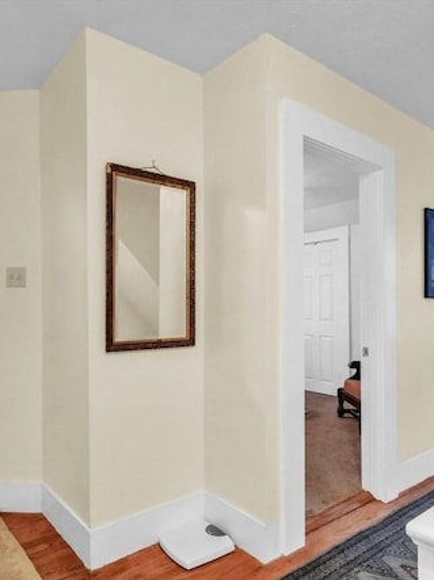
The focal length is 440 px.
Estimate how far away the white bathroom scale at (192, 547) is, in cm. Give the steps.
Endpoints: (166, 555), (224, 532)
Real size ≈ 28.5 cm
Apparent size = √((224 - 166)² + (555 - 532)²) = 62 px
Distance = focal length × real size / apparent size = 440 × 28.5 / 62 = 202.3 cm
